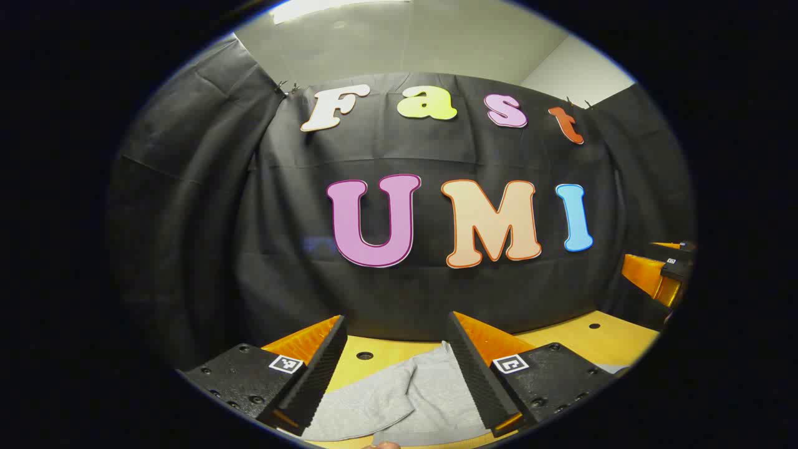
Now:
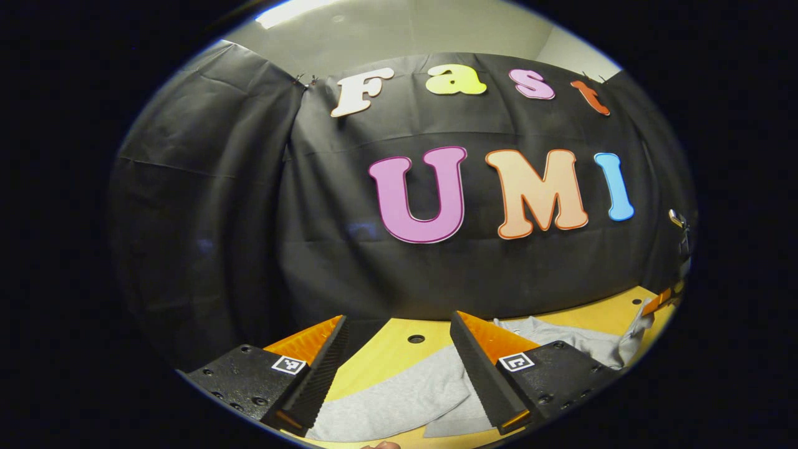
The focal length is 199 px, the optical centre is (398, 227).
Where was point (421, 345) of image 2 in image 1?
[369, 361]
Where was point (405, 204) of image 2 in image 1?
[358, 227]
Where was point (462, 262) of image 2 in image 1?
[409, 286]
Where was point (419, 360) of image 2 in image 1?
[366, 375]
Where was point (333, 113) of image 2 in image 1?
[302, 127]
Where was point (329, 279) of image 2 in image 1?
[281, 294]
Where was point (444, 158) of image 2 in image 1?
[399, 185]
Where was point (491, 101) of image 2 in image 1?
[459, 127]
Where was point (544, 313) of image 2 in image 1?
hidden
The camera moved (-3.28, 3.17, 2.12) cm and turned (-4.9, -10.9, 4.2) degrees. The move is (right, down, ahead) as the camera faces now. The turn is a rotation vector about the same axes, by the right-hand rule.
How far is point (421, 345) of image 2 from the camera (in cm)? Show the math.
In image 1: (369, 361)
Lens distortion: too large to triangulate
Depth ≈ 46.7 cm
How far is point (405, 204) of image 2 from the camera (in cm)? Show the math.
In image 1: (358, 227)
Lens distortion: small
Without the rotation = (358, 227) rotated by (4.9, 10.9, -4.2) degrees = (396, 212)
Parallax in x = 396 - 405 = -9 px, too small to triangulate
Depth ≈ 61.6 cm
